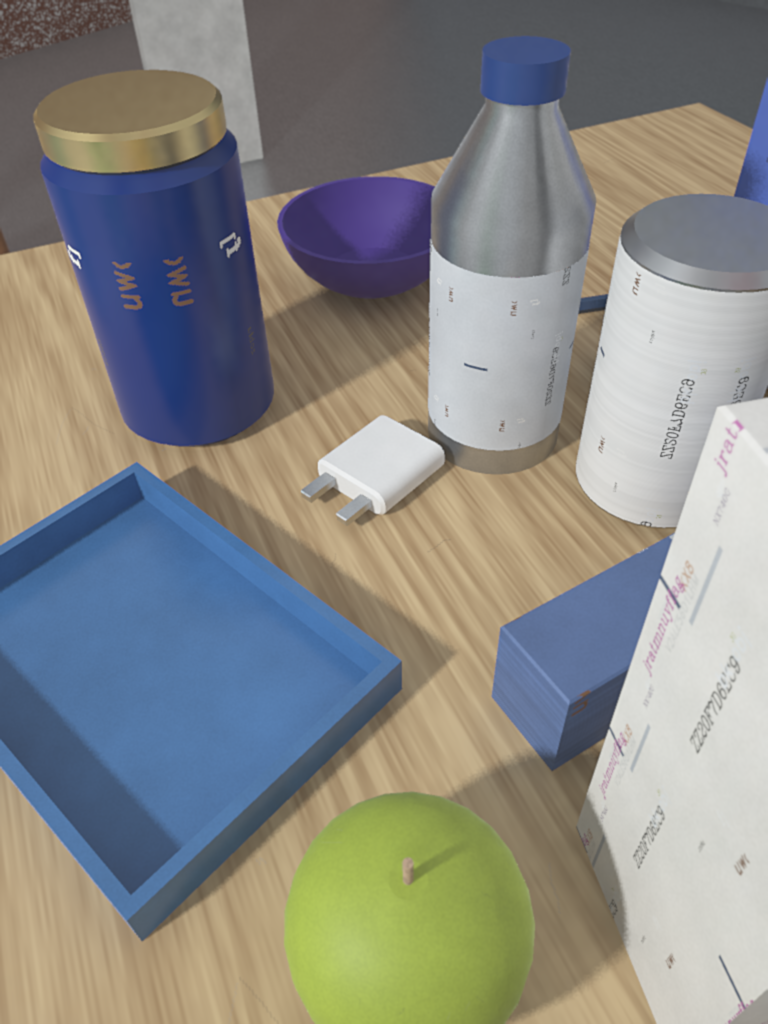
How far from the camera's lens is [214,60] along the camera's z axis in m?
2.118

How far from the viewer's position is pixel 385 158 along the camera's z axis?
232.0 cm

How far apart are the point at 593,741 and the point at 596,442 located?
125 mm

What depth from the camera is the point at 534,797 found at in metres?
0.271

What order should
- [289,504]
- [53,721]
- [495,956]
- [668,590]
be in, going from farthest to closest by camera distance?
1. [289,504]
2. [53,721]
3. [495,956]
4. [668,590]

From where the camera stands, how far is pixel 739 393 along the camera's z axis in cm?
29.9

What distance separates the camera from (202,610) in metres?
0.325

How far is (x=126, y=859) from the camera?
0.257m

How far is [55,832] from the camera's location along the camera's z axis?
0.248 m

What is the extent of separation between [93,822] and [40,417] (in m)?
0.229

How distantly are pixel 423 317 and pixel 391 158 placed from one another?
6.718ft

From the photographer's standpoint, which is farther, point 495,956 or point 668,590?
point 495,956

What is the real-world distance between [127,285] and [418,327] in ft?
0.607

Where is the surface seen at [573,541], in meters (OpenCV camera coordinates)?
(0.081, 0.013, 0.350)

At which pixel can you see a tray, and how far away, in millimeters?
(166, 688), 301 millimeters

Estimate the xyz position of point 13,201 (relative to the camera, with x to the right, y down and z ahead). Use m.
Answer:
(-0.992, -0.832, 2.189)

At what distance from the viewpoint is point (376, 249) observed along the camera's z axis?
52.3 cm

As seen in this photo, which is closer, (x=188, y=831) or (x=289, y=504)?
(x=188, y=831)

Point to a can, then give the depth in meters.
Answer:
(674, 350), 0.288 meters
